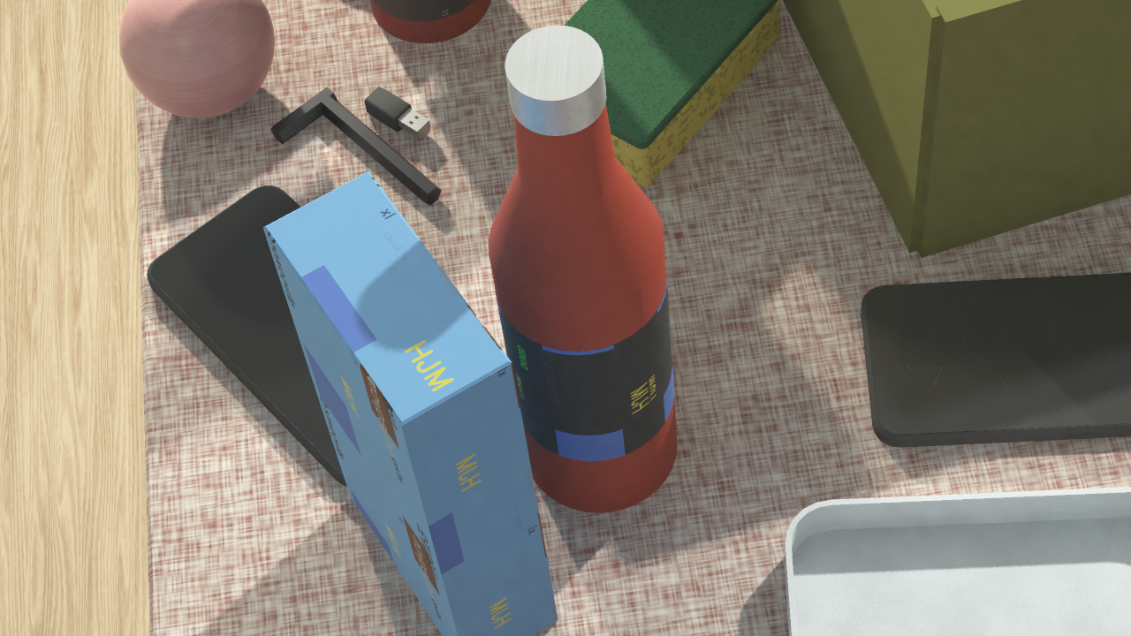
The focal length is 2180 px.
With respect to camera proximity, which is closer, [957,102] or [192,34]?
[957,102]

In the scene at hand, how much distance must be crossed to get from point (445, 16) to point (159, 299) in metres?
0.180

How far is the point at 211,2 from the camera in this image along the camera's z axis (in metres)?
0.915

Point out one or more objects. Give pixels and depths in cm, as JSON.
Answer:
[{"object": "box", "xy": [417, 412], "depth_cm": 65.6}, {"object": "plug", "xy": [396, 113], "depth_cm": 94.3}]

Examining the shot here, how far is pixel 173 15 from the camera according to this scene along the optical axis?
911mm

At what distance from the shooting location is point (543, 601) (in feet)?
2.607

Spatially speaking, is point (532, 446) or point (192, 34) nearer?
point (532, 446)

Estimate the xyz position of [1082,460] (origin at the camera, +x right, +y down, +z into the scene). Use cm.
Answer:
(19.8, 5.5, 83.5)

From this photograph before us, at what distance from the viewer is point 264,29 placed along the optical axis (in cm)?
93.2

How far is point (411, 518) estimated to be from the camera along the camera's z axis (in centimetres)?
73.3

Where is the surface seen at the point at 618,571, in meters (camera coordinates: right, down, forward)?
(0.020, 0.096, 0.823)

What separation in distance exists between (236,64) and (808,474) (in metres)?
0.298

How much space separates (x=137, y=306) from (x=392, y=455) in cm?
133.6

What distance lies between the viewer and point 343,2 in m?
0.995

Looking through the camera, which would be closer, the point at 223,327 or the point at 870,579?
the point at 870,579

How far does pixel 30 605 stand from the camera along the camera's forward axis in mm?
1827

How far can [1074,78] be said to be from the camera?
82.3 cm

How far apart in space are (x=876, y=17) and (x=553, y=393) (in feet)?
0.665
